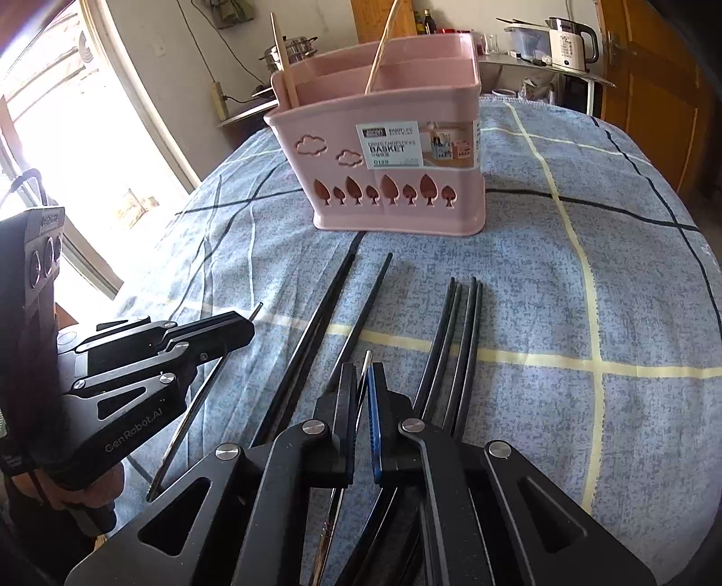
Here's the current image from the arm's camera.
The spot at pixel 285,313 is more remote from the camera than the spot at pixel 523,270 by 0.033 m.
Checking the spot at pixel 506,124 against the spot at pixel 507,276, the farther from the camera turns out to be the spot at pixel 506,124.
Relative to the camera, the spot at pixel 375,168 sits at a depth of 0.171 m.
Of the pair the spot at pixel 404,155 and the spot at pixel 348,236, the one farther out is the spot at pixel 348,236.
